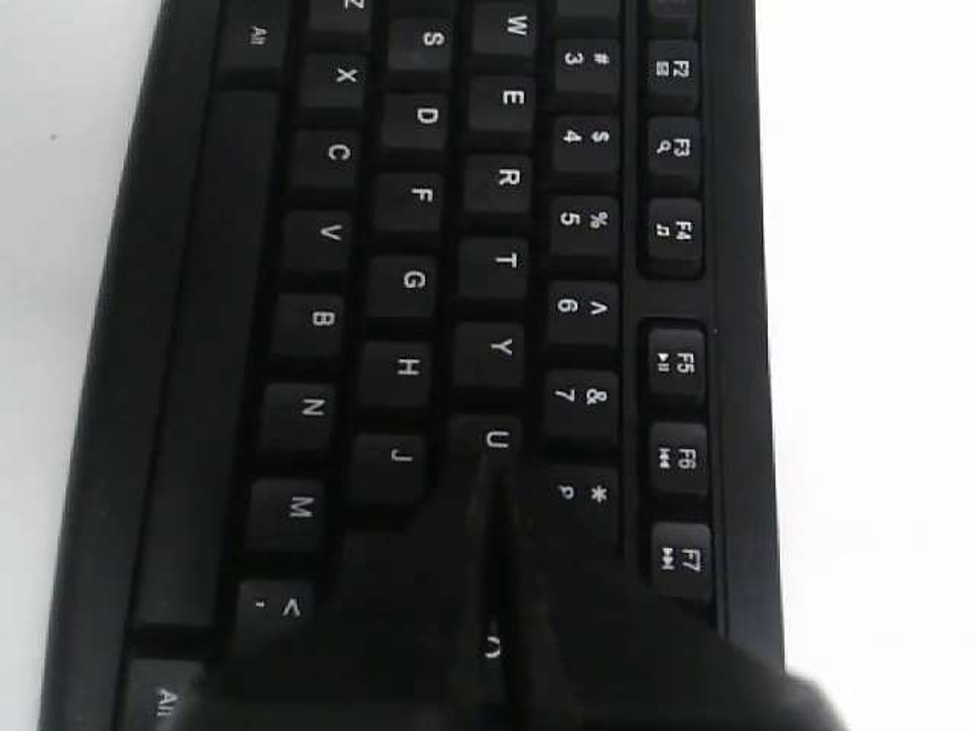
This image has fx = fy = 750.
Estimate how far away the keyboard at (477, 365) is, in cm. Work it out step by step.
Real size ≈ 14.3 cm
Endpoints: (89, 365), (767, 365)
Size in pixels = 767 − 89 = 678 px
Distance from the camera = focal length × real size ÷ size in pixels = 750 × 14.3 ÷ 678 = 15.8 cm
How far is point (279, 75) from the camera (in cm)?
17.2
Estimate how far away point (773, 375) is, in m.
0.172
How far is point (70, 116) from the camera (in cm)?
19.1
